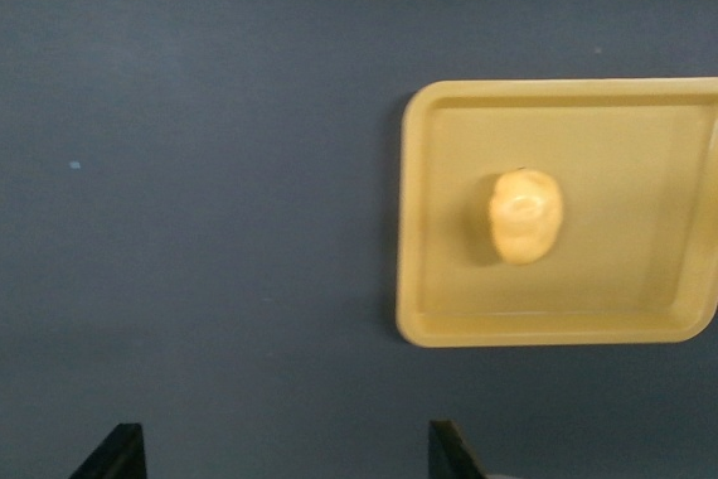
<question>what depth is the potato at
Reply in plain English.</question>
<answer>Around 45.4 cm.</answer>
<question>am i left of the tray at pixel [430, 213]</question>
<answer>Yes</answer>
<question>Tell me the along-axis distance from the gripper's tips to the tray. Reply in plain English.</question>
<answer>About 34.2 cm along the axis.</answer>
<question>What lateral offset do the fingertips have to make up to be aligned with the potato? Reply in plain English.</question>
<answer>Probably 20.2 cm to the right.</answer>
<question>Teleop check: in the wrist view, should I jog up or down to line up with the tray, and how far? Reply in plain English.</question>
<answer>8.9 cm up relative to the gripper axis.</answer>
